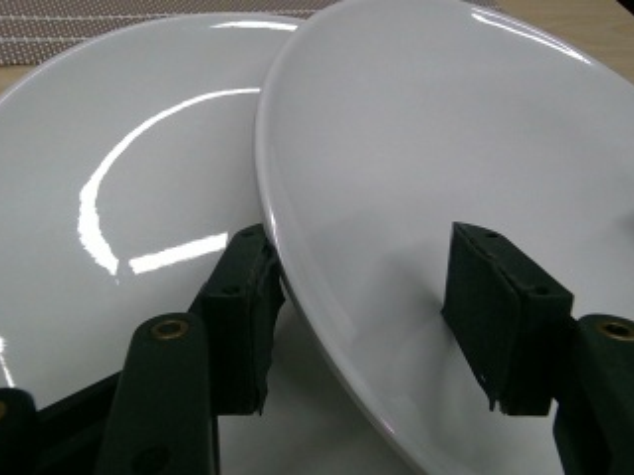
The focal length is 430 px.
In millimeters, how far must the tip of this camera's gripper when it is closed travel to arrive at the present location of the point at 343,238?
11

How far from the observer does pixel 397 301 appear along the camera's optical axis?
109 mm

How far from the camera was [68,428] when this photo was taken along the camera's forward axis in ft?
0.210

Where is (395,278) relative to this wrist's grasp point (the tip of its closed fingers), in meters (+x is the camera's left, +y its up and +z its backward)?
(-0.008, -0.003, -0.002)

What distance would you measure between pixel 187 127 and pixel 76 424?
0.108 m

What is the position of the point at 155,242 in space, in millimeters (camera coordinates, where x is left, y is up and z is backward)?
(48, -1, -129)

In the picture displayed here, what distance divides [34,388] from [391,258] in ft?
0.307

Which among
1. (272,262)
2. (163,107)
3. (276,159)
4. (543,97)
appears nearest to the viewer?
(272,262)

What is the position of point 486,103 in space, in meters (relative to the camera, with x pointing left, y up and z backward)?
(-0.074, 0.059, -0.186)

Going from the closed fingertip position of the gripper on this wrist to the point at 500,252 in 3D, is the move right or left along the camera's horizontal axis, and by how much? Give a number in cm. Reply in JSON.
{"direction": "right", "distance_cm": 2.3}

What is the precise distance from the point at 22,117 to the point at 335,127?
3.63 inches

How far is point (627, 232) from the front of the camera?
174 mm

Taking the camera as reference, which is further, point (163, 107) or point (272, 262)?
point (163, 107)

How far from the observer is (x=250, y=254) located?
88 mm

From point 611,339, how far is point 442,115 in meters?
0.130

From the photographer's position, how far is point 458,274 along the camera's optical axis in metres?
0.095

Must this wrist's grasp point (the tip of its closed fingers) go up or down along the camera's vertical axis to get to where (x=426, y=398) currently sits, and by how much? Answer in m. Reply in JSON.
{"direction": "down", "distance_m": 0.028}

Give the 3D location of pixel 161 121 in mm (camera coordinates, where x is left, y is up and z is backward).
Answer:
(52, 39, -146)

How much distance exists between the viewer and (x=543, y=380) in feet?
0.236

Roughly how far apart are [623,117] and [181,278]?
0.199 m

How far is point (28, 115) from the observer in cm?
12.2

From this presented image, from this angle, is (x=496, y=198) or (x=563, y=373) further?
(x=496, y=198)

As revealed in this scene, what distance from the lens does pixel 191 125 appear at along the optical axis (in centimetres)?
15.1

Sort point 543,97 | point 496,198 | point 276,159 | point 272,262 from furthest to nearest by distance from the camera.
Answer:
point 543,97 → point 496,198 → point 276,159 → point 272,262

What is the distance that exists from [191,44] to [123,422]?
0.450 feet

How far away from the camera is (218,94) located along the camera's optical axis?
0.158 m

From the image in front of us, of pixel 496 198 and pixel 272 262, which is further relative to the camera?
pixel 496 198
